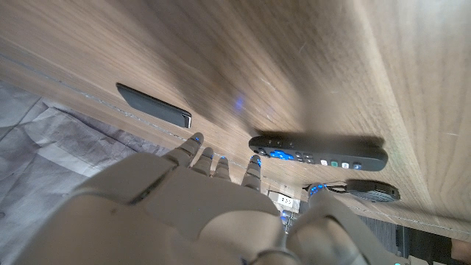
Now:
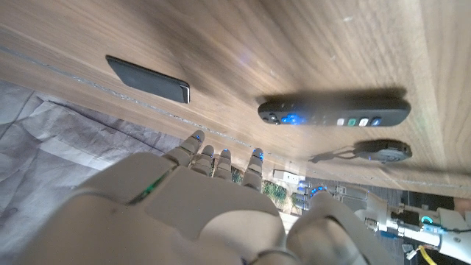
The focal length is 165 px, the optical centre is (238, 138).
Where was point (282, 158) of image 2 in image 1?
[277, 182]
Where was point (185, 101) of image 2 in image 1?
[185, 127]
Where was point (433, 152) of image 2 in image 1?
[420, 196]
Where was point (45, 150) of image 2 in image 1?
[42, 155]
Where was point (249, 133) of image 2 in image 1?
[245, 158]
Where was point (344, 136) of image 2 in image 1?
[335, 173]
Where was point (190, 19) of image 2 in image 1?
[197, 71]
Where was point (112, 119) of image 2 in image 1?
[113, 129]
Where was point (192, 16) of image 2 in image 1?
[199, 69]
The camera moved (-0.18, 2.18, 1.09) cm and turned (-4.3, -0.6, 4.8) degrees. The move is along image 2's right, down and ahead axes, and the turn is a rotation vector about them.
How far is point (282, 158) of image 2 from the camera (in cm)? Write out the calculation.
Match in image 1: (277, 182)
Lens distortion: small
Corrected for the turn = (277, 182) rotated by (4.3, 0.6, -4.8) degrees = (281, 166)
Shift in y = 166 - 158 = 8 px, too small to triangulate
Depth ~ 55.4 cm
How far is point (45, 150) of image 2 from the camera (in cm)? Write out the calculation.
Match in image 1: (42, 155)
Lens distortion: small
Corrected for the turn = (42, 155) rotated by (4.3, 0.6, -4.8) degrees = (49, 158)
Shift in y = 158 - 150 = 8 px, too small to triangulate
Depth ~ 41.3 cm
